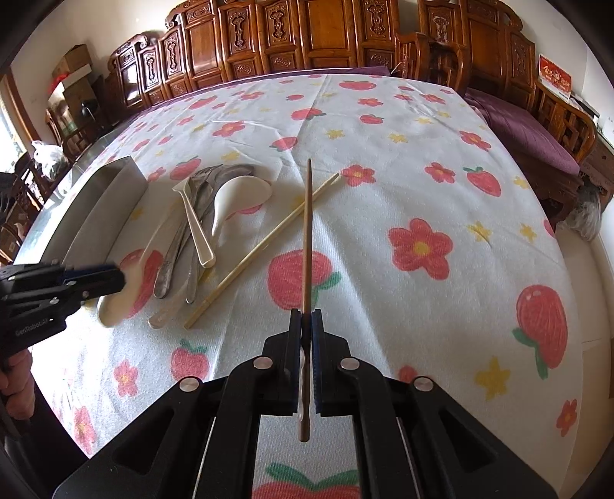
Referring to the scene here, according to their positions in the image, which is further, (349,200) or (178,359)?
(349,200)

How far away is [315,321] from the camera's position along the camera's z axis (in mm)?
108

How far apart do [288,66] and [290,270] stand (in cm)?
123.1

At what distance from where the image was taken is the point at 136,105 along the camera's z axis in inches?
44.27

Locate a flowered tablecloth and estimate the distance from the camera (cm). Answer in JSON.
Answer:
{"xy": [422, 153], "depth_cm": 23.5}

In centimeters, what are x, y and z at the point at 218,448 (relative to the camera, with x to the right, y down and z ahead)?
(-2.1, 4.7, 4.1)

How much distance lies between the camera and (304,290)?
138 millimetres

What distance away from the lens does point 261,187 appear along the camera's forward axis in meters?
0.208

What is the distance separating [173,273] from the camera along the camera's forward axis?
7.35 inches

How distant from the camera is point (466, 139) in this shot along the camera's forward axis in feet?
0.828

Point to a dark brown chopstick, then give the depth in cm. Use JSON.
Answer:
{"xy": [307, 230], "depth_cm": 16.1}

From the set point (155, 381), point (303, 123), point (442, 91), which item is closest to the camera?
point (155, 381)

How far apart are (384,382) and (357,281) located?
9.9 centimetres

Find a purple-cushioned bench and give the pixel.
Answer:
(529,134)

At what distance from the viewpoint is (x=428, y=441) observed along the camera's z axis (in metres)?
0.044

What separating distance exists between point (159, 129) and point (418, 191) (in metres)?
0.559

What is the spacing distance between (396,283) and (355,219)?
6.5 centimetres

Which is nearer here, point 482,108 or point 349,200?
point 349,200

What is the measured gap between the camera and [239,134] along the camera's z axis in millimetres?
307

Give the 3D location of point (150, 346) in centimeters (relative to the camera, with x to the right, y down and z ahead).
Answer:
(-12.6, 7.1, 15.1)
